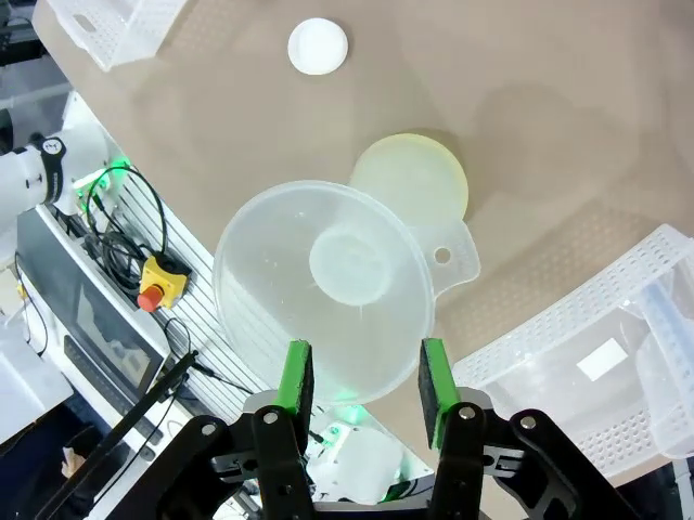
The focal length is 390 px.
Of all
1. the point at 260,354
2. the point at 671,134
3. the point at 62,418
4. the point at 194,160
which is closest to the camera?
the point at 260,354

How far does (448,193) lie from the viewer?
32.5cm

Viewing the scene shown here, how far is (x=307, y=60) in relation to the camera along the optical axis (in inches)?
12.64

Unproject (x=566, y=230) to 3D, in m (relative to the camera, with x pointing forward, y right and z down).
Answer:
(0.313, 0.193, -0.031)

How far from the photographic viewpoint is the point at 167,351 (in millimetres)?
756

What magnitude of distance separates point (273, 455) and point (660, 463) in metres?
0.582

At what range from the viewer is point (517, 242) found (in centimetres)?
33.4

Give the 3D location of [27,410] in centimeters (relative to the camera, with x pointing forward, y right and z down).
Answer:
(72.7, -84.0, 38.0)

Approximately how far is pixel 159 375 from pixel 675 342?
906mm

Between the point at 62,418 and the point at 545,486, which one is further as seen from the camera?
the point at 62,418

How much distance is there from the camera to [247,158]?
39.1 centimetres

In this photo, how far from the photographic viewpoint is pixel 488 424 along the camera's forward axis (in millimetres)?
99

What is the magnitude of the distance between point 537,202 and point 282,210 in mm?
242

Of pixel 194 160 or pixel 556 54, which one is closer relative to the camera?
pixel 556 54

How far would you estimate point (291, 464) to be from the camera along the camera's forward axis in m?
0.084

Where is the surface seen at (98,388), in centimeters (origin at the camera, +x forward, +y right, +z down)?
(98.4, -76.2, 37.6)

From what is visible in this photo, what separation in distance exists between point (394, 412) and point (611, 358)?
271 mm

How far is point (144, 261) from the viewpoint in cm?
69.7

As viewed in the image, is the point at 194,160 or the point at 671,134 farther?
the point at 194,160

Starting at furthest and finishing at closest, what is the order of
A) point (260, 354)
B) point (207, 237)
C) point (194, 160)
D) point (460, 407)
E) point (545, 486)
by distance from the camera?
point (207, 237)
point (194, 160)
point (260, 354)
point (460, 407)
point (545, 486)

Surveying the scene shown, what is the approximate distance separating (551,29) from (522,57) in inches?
1.45

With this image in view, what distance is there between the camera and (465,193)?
320mm

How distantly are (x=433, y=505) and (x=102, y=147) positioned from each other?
775mm
